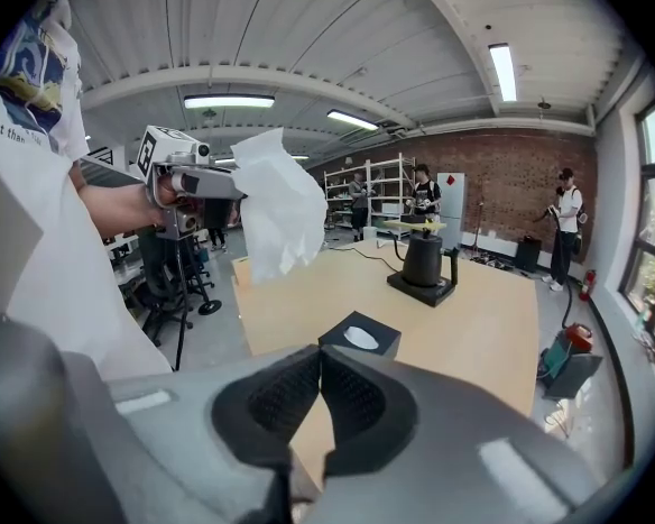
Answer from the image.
Locate a tissue with one point.
Answer:
[277, 205]
So how far away from us is the spot at [218, 341] in this picture in cm?
Answer:
It's roughly 126 centimeters from the lens.
